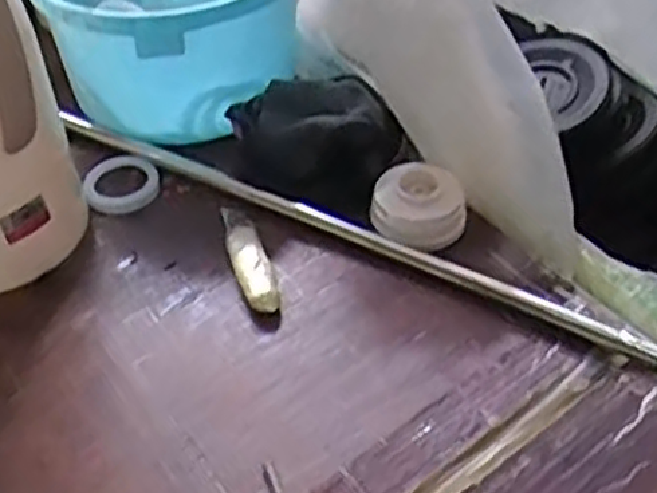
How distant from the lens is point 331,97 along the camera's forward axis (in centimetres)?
70.6

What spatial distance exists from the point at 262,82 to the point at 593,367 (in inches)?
13.74

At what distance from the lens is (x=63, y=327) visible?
2.066 ft

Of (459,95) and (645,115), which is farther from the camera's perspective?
(645,115)

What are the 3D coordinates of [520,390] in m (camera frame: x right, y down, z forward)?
(0.121, 0.090, 0.580)

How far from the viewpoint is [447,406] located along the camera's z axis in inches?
22.42

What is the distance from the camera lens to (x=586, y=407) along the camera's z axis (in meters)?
0.57

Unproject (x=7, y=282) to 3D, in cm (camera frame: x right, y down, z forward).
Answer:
(-22.3, 2.5, 64.4)

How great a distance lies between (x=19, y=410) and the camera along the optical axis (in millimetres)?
577

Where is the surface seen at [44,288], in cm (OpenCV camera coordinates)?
(-20.1, 3.0, 65.8)

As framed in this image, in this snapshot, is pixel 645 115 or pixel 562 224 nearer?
pixel 562 224

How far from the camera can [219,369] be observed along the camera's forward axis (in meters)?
0.59

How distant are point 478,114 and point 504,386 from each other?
209mm

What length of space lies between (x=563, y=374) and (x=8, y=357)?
0.36 meters

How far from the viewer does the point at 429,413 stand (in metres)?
0.57

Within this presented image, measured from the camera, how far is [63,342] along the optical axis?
61.9 centimetres

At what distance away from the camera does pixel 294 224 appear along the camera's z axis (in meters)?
0.69

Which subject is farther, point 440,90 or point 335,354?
point 440,90

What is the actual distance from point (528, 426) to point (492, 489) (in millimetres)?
51

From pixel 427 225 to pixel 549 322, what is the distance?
0.364 feet

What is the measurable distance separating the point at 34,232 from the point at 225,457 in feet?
0.70

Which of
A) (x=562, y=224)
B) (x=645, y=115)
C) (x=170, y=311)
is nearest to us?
(x=170, y=311)

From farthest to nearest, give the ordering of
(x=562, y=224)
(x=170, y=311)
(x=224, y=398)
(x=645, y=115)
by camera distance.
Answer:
(x=645, y=115) → (x=562, y=224) → (x=170, y=311) → (x=224, y=398)
